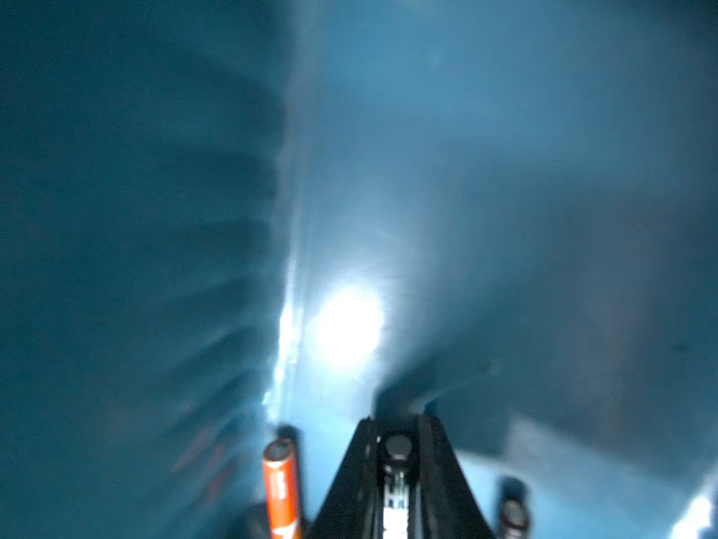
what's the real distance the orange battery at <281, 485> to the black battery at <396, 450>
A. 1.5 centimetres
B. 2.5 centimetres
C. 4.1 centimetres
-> C.
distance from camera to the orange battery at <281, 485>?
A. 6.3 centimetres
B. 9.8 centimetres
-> B.
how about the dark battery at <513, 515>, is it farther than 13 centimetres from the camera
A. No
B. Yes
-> A.
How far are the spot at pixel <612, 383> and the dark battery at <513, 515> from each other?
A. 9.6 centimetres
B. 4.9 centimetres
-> B.
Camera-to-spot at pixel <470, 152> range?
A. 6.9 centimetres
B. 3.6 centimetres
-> A.
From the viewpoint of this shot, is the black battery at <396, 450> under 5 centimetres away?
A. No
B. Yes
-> A.
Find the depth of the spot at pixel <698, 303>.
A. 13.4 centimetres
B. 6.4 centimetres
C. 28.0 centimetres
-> B.
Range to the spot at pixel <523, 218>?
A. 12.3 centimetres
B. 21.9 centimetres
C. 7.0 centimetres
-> C.
